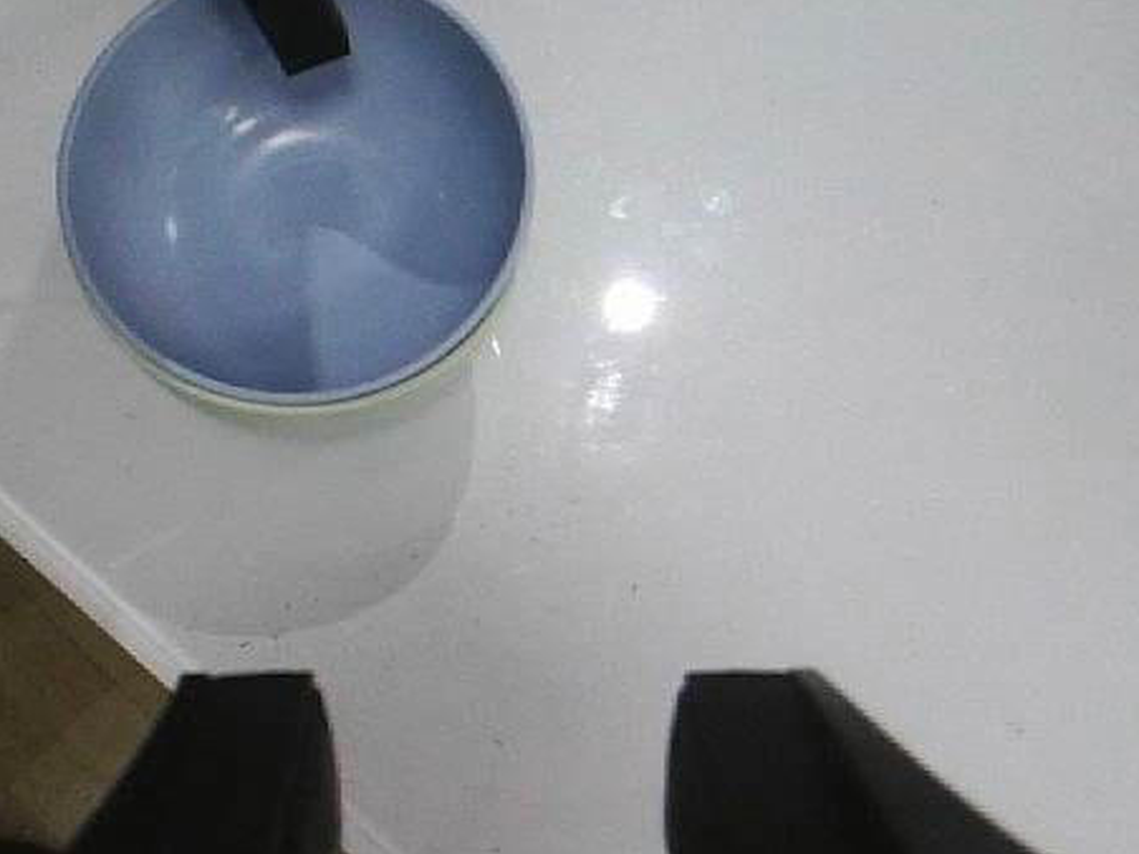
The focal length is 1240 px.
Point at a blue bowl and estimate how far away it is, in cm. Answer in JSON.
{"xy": [291, 243], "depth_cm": 40.9}
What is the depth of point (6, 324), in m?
0.417
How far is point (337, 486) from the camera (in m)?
0.397
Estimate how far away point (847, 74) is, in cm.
48.3
